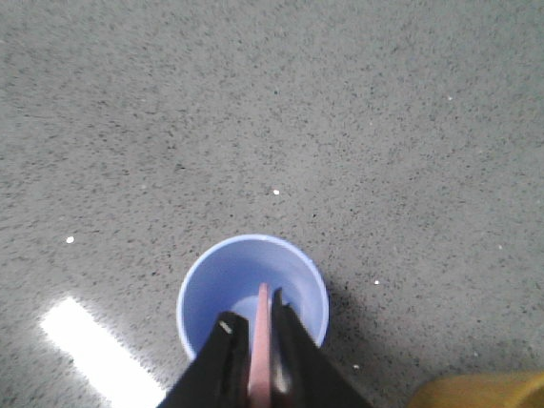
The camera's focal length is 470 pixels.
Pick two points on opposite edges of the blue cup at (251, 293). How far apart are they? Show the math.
Actual span ≈ 7.8 cm
Edge pixels: (176, 303), (325, 285)
Apparent span = √((325 - 176)² + (303 - 285)²) = 150 px
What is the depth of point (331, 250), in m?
0.362
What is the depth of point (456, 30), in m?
0.433
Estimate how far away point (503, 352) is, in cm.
33.3
